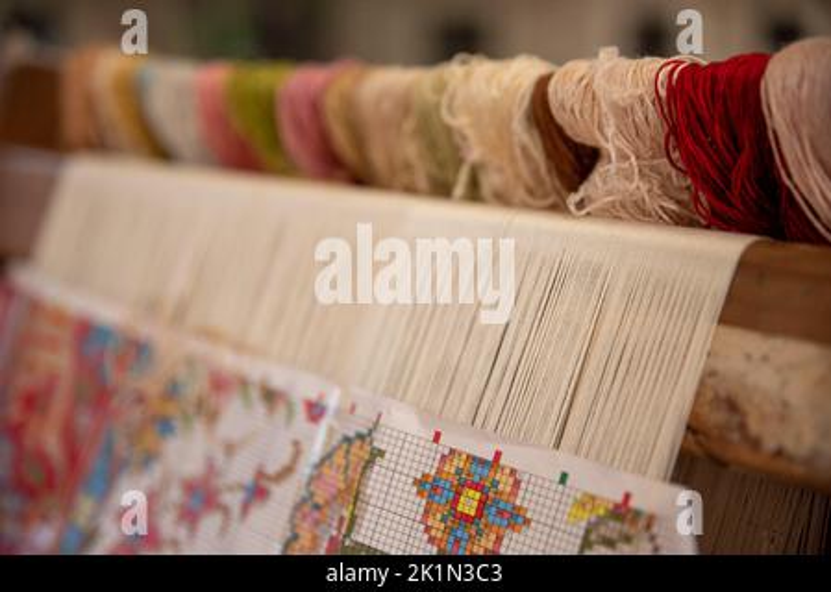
Between the pink yarn skein at x=310, y=121 and the cross-stitch pattern chart at x=456, y=500, the distance is 20 in.
From the viewpoint of this photo, the pink yarn skein at x=310, y=121 is 61 in away.
In terms of distance to the camera, between the cross-stitch pattern chart at x=456, y=500 and the point at x=378, y=169 the larger belongs to the point at x=378, y=169.
